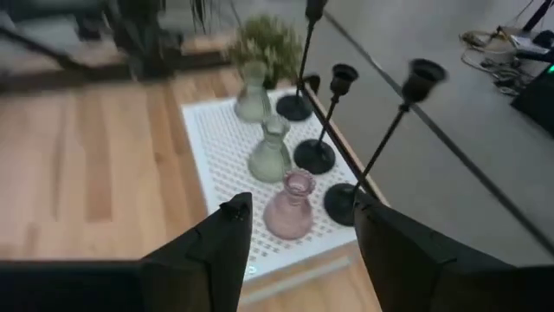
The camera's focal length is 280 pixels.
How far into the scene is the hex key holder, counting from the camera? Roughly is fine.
I'd need a view that shows the hex key holder, and this one doesn't.
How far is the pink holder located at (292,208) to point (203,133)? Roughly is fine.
0.21 m.
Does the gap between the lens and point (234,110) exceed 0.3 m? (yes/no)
Yes.
